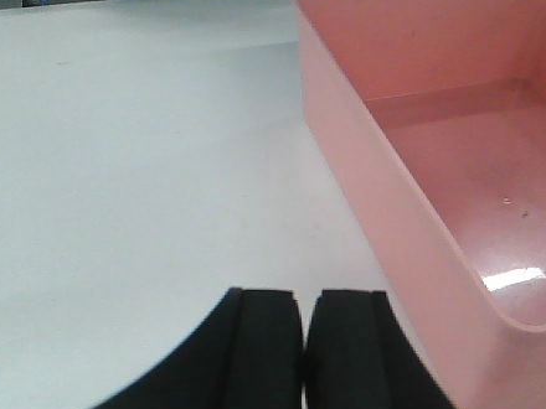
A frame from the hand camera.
Weighing pixel <365, 115> against pixel <535, 22> for camera distance, the nearer is pixel <365, 115>.
Weighing pixel <488, 144> against pixel <93, 336> for camera distance, the nearer is pixel <93, 336>.
Weighing pixel <413, 66> against pixel <281, 202> for camera distance, the nearer is pixel <281, 202>.
The camera sees pixel <377, 34> at a depth of forty-seven centimetres.
Taking depth into account, pixel <377, 34> and pixel <365, 115> are sixteen centimetres apart.
The distance separating pixel <281, 202> and pixel <488, 144> is roughly eighteen centimetres.
Between pixel <93, 336> and pixel <535, 22>, the distance is forty-two centimetres.
